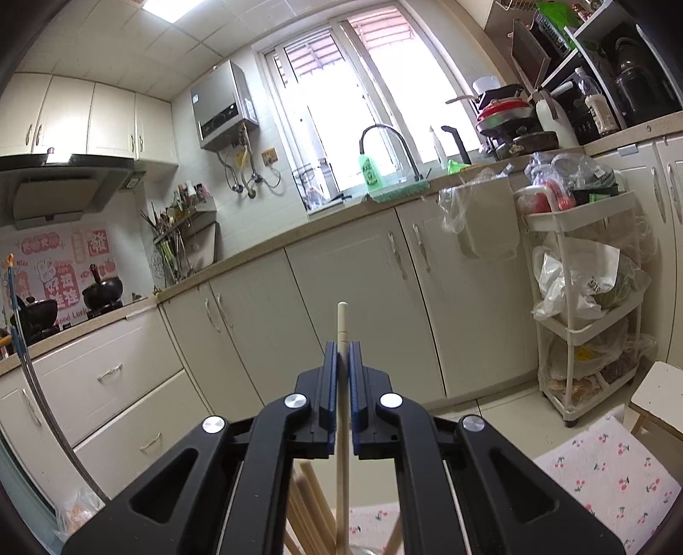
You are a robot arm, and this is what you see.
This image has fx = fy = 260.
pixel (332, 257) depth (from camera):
80.7 cm
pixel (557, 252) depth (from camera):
47.3 cm
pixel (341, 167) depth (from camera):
138.5 cm
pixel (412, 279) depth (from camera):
76.2 cm
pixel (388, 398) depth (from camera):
8.1 cm
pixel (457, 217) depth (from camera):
60.4 cm
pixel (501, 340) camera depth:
72.5 cm
